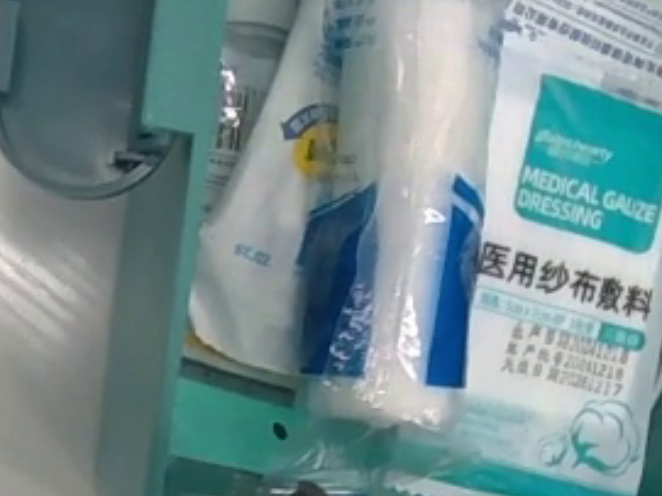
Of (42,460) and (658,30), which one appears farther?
(42,460)

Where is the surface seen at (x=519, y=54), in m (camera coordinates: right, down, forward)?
(0.039, -0.041, 0.244)

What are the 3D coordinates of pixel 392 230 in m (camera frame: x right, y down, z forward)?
(0.011, -0.003, 0.208)

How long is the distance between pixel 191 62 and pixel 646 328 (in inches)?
5.04

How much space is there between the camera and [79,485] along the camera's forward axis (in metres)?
0.29

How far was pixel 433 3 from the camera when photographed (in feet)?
0.71

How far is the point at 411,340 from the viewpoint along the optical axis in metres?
0.20

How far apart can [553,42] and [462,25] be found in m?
0.04

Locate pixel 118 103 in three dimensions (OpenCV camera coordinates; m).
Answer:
(-0.038, -0.025, 0.189)

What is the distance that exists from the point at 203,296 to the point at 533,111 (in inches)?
3.26

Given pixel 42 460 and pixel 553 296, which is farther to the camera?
pixel 42 460

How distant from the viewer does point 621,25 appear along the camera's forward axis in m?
0.26

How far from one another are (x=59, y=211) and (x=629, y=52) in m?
0.15

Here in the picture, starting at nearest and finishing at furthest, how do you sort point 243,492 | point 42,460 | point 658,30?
point 243,492, point 658,30, point 42,460

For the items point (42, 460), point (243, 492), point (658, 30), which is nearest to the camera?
point (243, 492)

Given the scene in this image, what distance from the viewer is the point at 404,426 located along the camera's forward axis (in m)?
0.21

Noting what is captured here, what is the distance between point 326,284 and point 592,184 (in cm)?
6.9

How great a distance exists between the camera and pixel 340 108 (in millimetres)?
219

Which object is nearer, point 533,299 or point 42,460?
point 533,299

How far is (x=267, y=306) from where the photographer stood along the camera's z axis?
0.22m

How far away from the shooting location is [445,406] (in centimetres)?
20.8

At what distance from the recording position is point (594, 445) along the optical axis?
245 millimetres

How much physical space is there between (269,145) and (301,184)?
0.034ft
